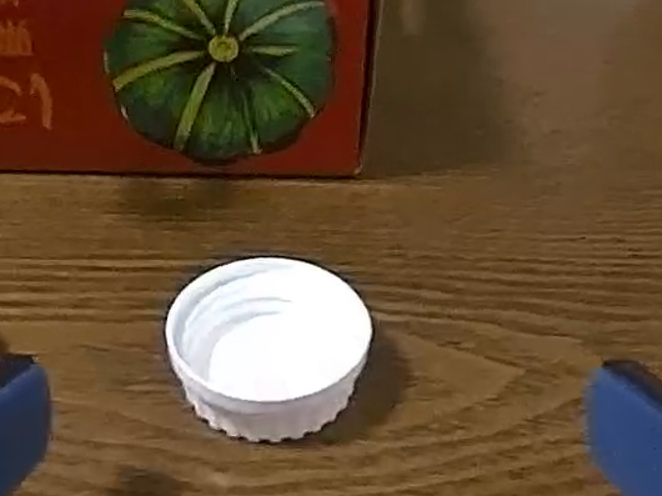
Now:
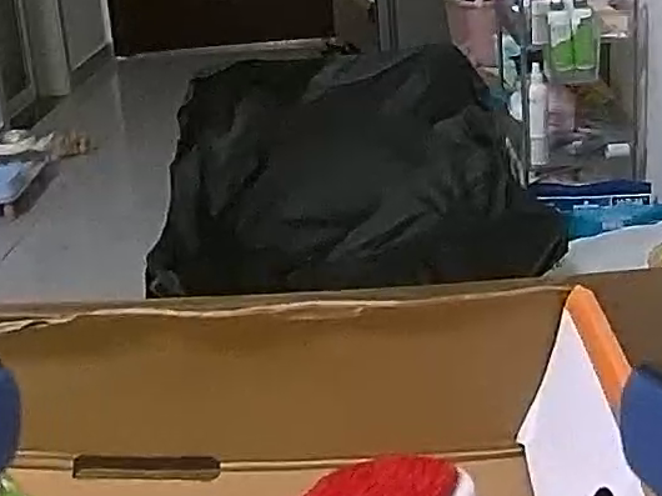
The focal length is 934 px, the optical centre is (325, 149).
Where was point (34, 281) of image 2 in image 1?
out of view
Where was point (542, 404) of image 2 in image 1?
out of view
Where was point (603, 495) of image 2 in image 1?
out of view
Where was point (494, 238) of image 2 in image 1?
out of view
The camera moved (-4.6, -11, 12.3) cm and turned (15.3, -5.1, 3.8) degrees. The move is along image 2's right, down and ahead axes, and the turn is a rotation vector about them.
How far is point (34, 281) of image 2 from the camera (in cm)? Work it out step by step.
In image 1: out of view, so can't triangulate
Estimated depth: about 226.3 cm
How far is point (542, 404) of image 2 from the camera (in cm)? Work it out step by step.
In image 1: out of view, so can't triangulate
Estimated depth: about 31.3 cm
